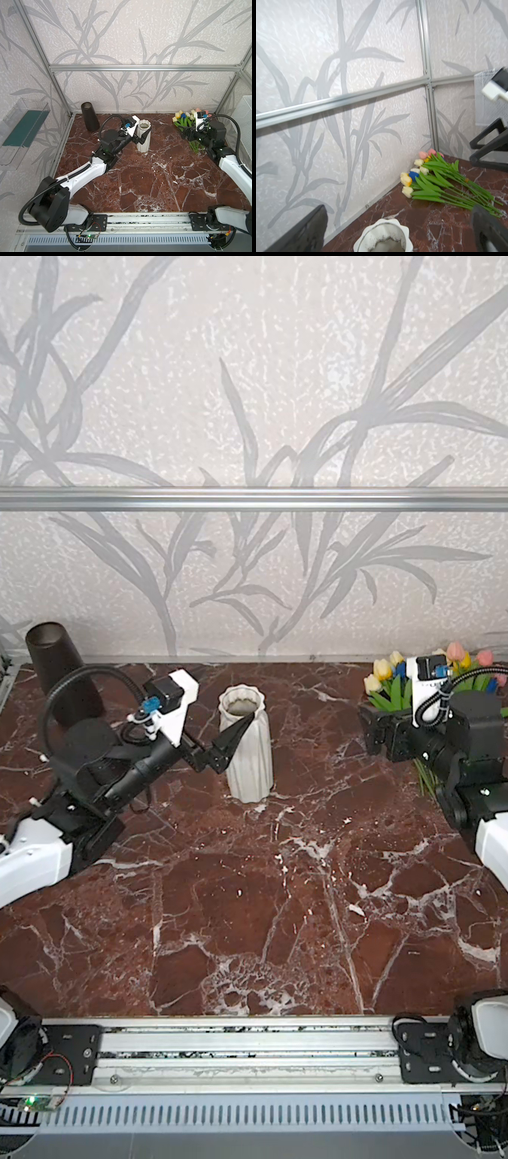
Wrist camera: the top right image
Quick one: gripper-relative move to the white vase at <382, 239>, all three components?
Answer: 21 mm left, then 130 mm down, then 56 mm forward
